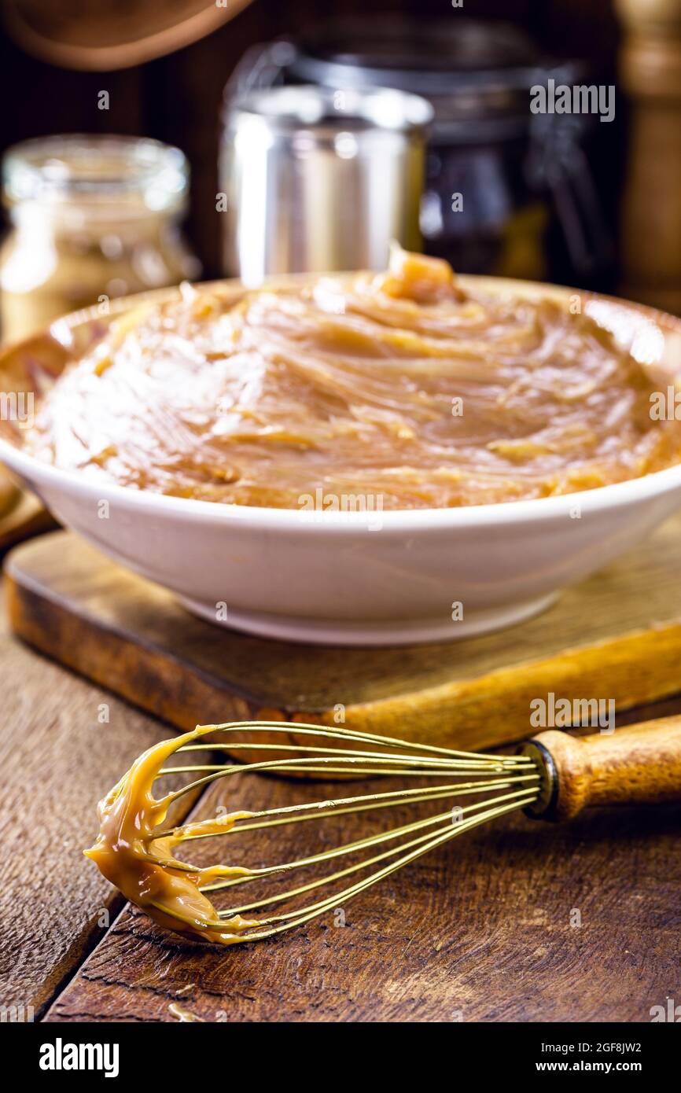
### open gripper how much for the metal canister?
3.0 in.

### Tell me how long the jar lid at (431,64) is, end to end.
4.4 in.

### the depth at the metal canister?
29.8 in.

